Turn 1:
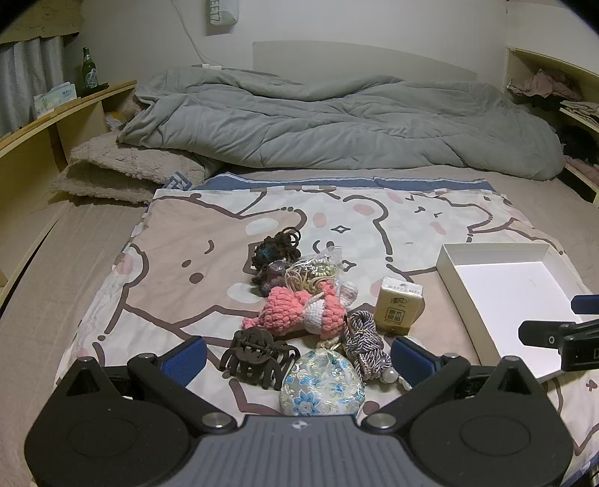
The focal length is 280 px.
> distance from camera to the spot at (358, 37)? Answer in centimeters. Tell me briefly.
Approximately 90.9 centimeters.
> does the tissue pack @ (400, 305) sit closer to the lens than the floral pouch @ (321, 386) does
No
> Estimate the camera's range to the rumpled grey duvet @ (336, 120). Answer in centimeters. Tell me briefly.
Approximately 82.5 centimeters.
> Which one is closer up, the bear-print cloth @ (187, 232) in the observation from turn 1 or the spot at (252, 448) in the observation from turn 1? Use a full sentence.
The spot at (252, 448) in the observation from turn 1 is nearer the lens.
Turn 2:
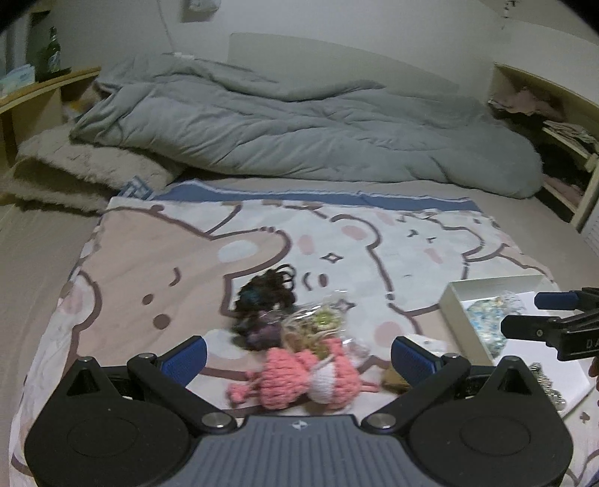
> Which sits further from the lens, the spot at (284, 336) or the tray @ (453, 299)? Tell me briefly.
The tray @ (453, 299) sits farther back.
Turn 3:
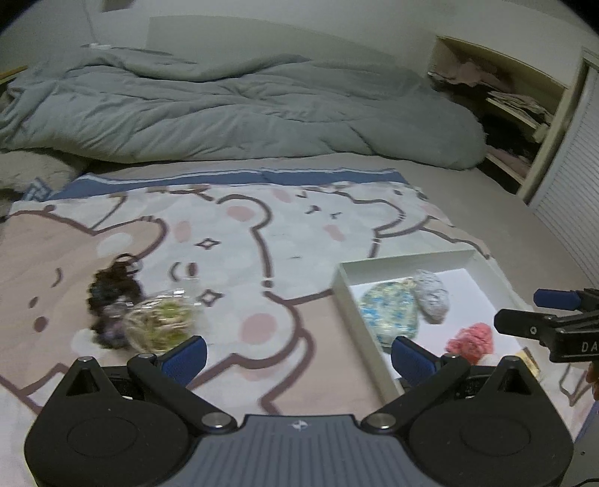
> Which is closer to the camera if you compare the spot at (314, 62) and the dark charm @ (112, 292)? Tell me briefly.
The nearer one is the dark charm @ (112, 292).
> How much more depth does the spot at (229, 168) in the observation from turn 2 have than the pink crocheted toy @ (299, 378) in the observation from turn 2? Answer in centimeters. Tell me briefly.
My estimate is 38.2 centimeters.
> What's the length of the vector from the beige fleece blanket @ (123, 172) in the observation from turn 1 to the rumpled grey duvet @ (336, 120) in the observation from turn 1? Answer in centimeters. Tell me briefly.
67.4 centimeters or so.
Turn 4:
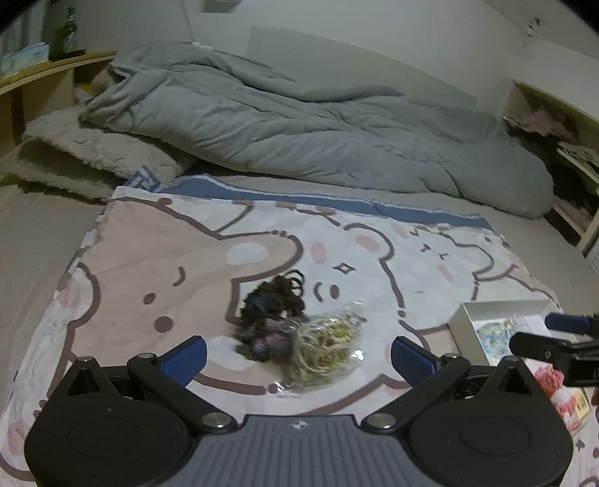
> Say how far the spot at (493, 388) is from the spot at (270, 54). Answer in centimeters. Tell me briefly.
I'd say 121.3 centimeters.
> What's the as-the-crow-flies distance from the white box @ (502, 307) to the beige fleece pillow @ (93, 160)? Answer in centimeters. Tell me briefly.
It comes to 83.7 centimeters.
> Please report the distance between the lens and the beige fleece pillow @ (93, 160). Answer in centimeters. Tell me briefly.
42.2 centimeters from the camera.
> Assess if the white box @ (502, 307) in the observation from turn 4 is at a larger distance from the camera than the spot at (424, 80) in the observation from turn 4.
No
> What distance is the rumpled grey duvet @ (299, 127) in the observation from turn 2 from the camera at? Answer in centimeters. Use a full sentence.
The rumpled grey duvet @ (299, 127) in the observation from turn 2 sits about 71.8 centimeters away.
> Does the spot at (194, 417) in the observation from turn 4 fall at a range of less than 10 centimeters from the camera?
Yes
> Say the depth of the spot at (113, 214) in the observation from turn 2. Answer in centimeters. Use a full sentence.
The camera is 42.5 centimeters from the spot at (113, 214) in the observation from turn 2.
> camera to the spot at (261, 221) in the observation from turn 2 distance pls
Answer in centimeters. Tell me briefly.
Around 50.4 centimeters.
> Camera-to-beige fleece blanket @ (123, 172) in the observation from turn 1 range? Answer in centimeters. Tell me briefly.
Roughly 59.2 centimeters.
